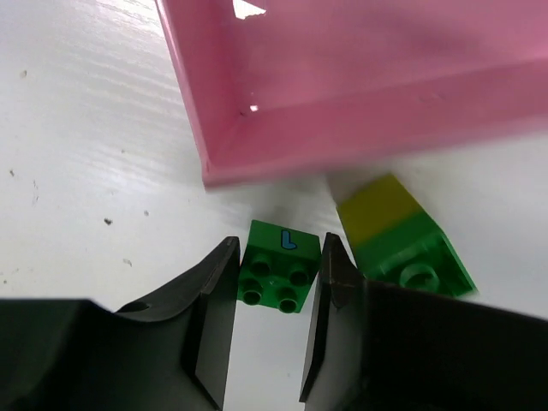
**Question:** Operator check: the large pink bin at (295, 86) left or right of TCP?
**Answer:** Looks like right.

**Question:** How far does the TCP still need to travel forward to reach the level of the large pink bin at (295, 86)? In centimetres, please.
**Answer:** It's 5.1 centimetres.

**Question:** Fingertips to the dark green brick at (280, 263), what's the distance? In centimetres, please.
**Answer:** approx 1.6 centimetres

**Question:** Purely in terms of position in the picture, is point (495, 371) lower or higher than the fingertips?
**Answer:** Point (495, 371) is lower in the picture.

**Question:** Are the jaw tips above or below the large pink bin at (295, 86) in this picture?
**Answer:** In the picture, the jaw tips are below the large pink bin at (295, 86).

